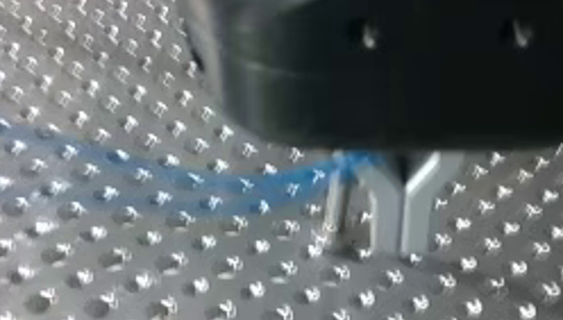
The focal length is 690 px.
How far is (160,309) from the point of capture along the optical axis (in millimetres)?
242

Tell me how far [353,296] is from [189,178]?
0.274 feet

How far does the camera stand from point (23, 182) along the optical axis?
11.00 inches

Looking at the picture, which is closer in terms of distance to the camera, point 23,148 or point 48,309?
point 48,309

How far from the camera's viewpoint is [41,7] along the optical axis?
1.171 ft

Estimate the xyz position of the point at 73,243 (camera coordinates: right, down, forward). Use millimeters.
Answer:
(-75, 31, 260)

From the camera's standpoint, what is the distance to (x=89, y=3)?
361 millimetres

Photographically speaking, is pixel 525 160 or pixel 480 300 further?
pixel 525 160

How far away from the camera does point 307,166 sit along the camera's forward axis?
29.1 centimetres

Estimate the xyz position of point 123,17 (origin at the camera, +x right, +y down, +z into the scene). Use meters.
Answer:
(-0.077, -0.070, 0.356)

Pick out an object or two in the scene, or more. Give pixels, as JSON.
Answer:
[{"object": "blue cable", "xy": [262, 187]}]

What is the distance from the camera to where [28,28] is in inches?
13.60

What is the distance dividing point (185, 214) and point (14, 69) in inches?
4.56

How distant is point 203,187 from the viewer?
281 mm

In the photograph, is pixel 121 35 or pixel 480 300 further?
pixel 121 35

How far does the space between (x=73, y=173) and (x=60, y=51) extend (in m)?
0.079

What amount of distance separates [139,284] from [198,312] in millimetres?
24

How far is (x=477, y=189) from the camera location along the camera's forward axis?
28.6 centimetres
